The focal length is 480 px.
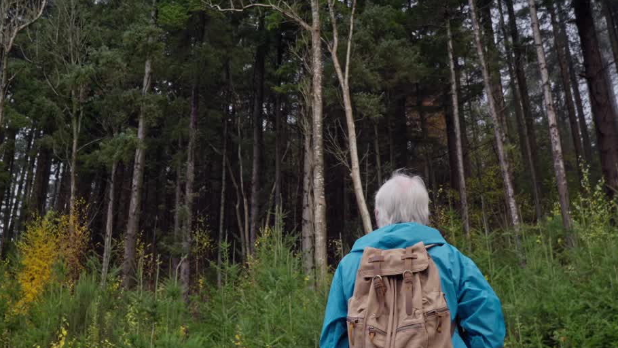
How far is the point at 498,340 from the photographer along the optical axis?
2039mm

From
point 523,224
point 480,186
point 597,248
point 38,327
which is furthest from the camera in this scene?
point 480,186

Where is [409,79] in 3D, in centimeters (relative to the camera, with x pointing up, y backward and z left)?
(342, -1757, -363)

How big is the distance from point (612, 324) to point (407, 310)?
338cm

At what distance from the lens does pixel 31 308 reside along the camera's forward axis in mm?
7093

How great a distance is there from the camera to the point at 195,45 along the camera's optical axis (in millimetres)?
18850

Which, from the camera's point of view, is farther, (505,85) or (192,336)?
(505,85)

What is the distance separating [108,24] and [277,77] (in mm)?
7348

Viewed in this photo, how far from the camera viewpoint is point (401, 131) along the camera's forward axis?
22310 millimetres

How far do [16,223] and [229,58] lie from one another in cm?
1578

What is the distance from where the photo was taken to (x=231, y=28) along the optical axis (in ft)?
63.2

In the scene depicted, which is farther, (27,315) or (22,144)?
(22,144)

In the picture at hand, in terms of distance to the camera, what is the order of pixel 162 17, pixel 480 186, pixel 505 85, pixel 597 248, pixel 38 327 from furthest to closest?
pixel 505 85, pixel 480 186, pixel 162 17, pixel 38 327, pixel 597 248

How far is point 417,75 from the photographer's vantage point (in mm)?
17331

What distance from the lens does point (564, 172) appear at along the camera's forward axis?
11.7m

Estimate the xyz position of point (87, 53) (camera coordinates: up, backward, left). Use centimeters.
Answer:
(429, -1674, 791)

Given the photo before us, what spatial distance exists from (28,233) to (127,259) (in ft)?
9.31

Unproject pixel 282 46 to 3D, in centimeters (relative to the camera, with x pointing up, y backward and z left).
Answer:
(529, -1996, 114)

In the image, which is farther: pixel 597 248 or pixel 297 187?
pixel 297 187

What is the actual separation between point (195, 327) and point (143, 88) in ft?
37.2

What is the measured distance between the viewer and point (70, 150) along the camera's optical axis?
19729 mm

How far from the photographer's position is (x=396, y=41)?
53.7 ft

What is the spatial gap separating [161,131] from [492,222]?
1556 cm
